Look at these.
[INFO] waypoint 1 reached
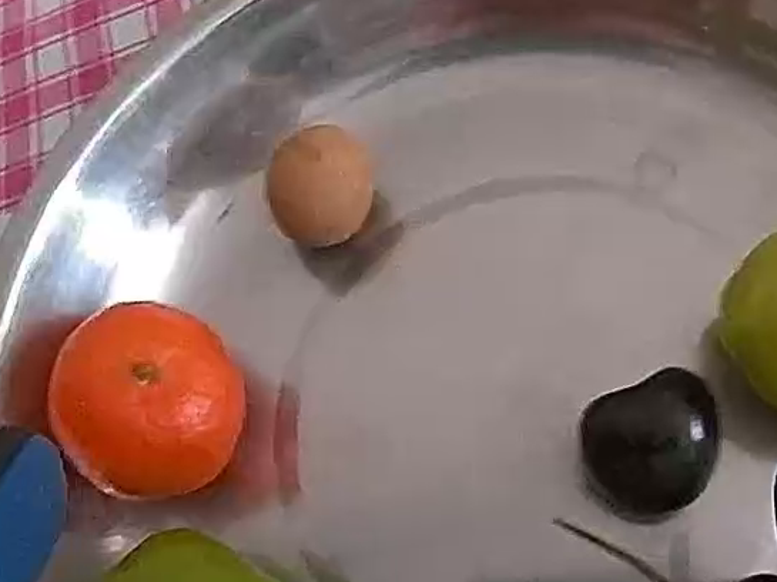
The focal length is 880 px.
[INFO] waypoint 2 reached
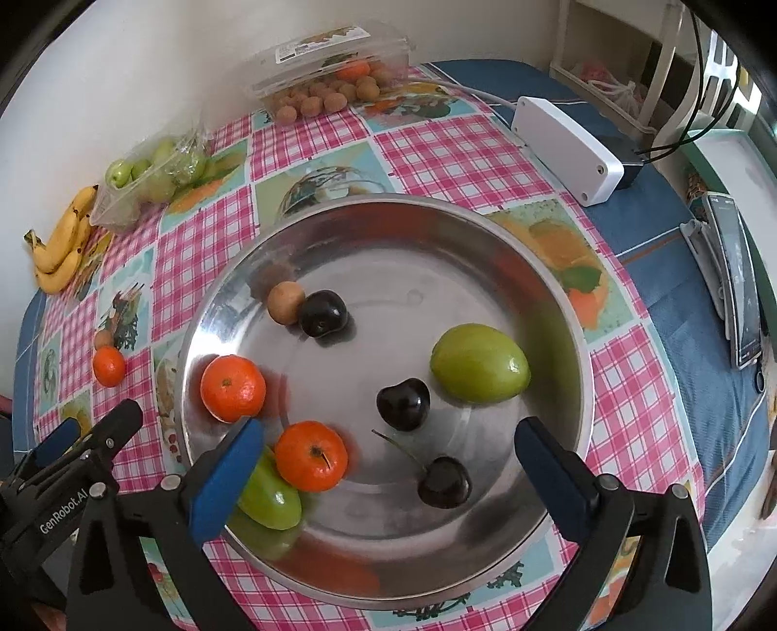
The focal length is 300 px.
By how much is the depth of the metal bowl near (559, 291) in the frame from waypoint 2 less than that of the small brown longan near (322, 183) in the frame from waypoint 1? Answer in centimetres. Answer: 5.0 centimeters
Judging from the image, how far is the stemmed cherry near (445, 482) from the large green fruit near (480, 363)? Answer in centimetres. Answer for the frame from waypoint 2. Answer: 6.0 centimeters
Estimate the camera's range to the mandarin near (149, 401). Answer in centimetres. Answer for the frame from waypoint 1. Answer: 15.4 centimeters
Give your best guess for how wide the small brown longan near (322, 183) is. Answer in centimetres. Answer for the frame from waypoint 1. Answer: 2.4 centimeters
